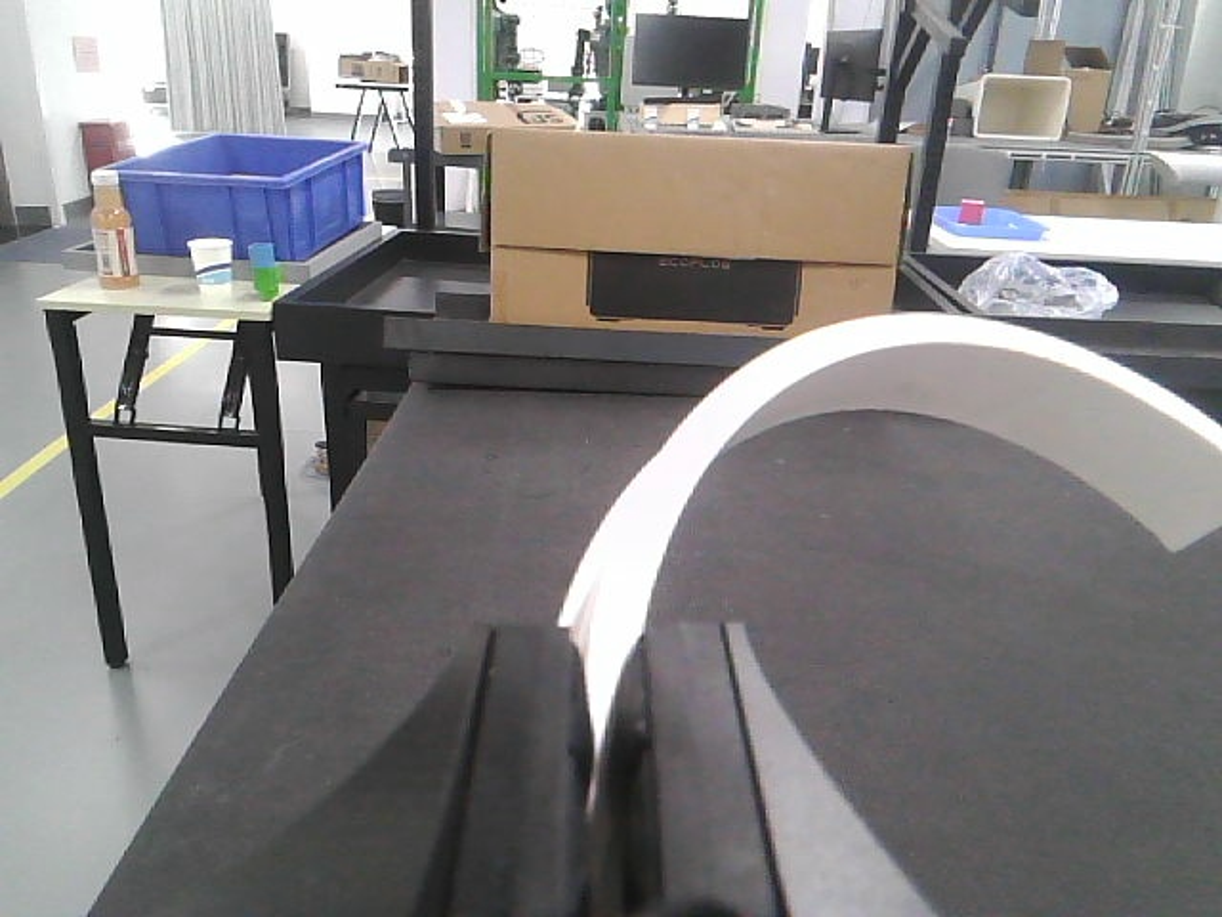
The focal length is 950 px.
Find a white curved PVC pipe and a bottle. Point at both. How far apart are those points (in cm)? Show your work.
White curved PVC pipe: pixel (898, 373), depth: about 16.9 cm
Bottle: pixel (115, 230), depth: about 160.0 cm
Gap in the image plane: about 89.5 cm
Depth gap = 160.0 - 16.9 = 143.1 cm
Total distance = sqrt(gap in the image plane^2 + depth gap^2) = sqrt(89.5^2 + 143.1^2) = 168.8 cm
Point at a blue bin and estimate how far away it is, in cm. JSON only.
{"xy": [239, 191], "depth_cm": 166.3}
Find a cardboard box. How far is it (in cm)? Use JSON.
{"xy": [697, 230], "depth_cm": 106.8}
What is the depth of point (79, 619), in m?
1.98
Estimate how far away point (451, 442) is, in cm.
98.0
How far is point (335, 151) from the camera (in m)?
1.96
